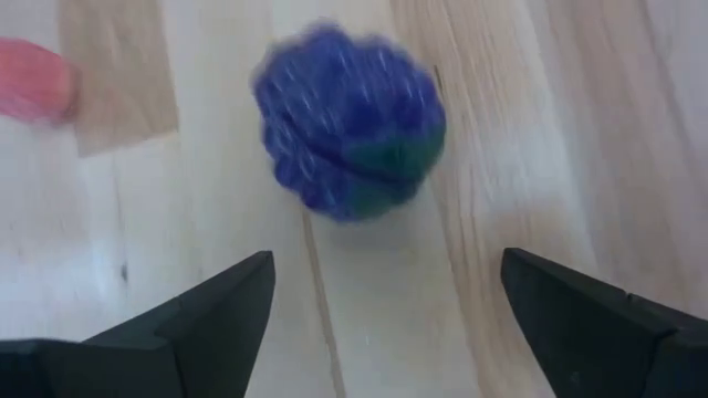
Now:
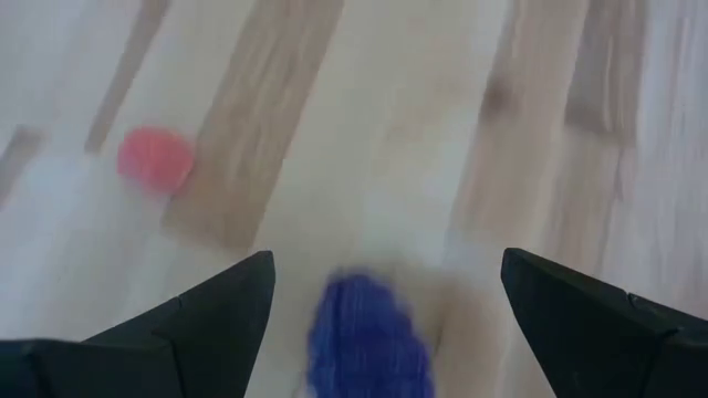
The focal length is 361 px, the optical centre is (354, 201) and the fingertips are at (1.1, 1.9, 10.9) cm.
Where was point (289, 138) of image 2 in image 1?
out of view
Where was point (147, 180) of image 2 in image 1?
[30, 109]
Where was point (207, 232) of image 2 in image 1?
[129, 133]
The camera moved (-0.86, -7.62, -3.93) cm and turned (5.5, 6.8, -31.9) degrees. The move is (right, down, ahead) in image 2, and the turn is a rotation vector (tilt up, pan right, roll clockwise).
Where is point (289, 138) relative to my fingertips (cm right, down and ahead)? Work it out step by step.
Same point in image 1: out of view, so can't triangulate
Depth by eye: about 18.1 cm
Right of the camera = (x - centre x) * depth / focal length = (289 - 354) * 18.1 / 361 = -3.3 cm
Down from the camera = (y - centre y) * depth / focal length = (138 - 201) * 18.1 / 361 = -3.2 cm
Offset = (right, down, depth) - fingertips = (-3.3, -3.2, 18.1) - (1.1, 1.9, 10.9) = (-4.4, -5.1, 7.2) cm
If I closed now, would that point be between the fingertips? no
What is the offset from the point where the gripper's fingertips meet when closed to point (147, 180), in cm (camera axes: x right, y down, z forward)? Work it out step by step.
Same point in image 1: (30, 109)
Lens distortion: small
Without the rotation = (30, 109) rotated by (-5.5, -6.8, 31.9) degrees = (62, -42)
Shift in y = -42 - 180 = -222 px
Pixels from centre = -42 - 201 = -243 px
Depth = (focal length * move down - pixels from centre * move ahead) / shift = (361 * (-7.62) - (-243) * (-3.93)) / (-222) = (-2750.82 - 954.99) / (-222) = -3705.81 / (-222) = 16.7 cm
Right of the camera = (x - centre x) * depth / focal length = (147 - 354) * 16.7 / 361 = -9.6 cm
Down from the camera = (y - centre y) * depth / focal length = (180 - 201) * 16.7 / 361 = -1.0 cm
Offset = (right, down, depth) - fingertips = (-9.6, -1.0, 16.7) - (1.1, 1.9, 10.9) = (-10.7, -2.9, 5.8) cm
If I closed now, would that point be between the fingertips? no
